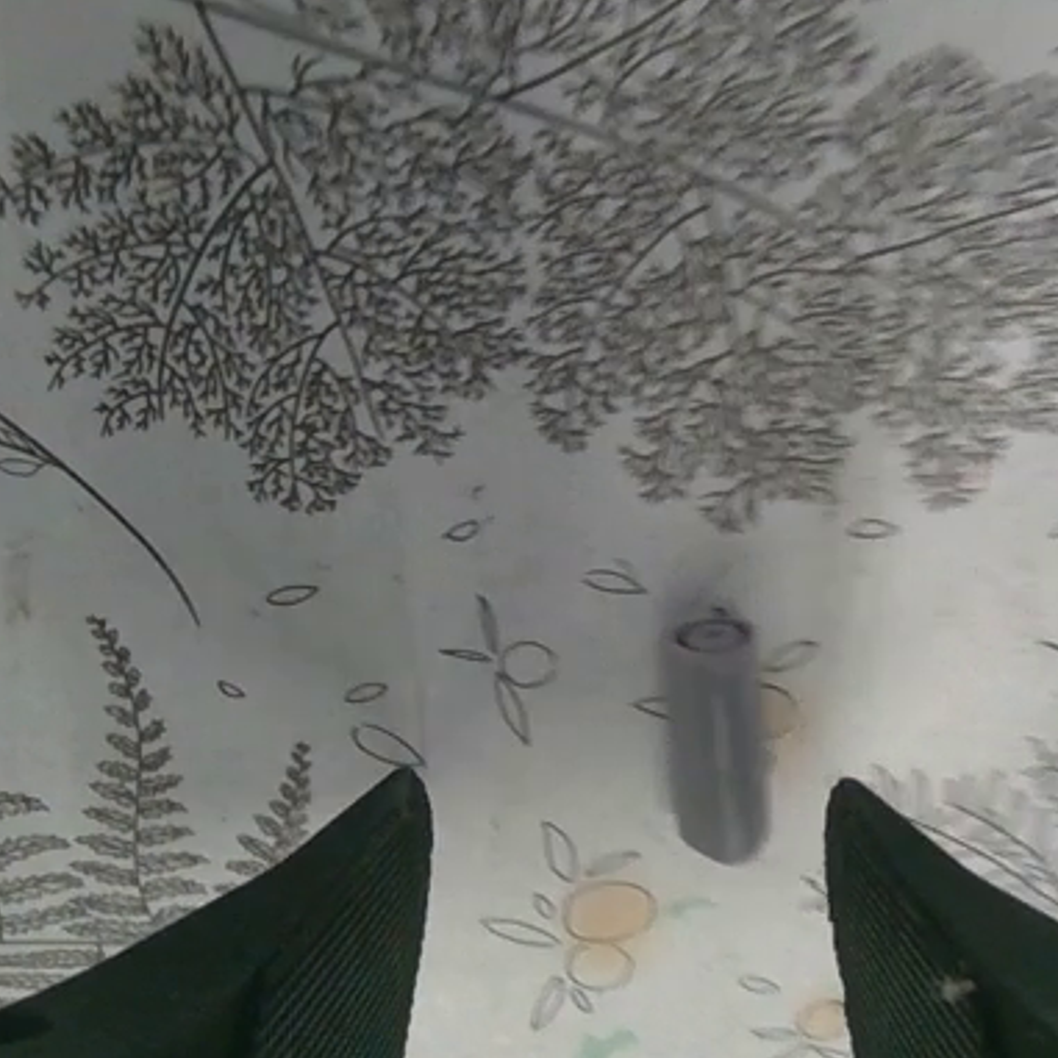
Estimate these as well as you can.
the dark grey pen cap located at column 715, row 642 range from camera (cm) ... 15.2
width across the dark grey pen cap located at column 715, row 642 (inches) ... 0.5
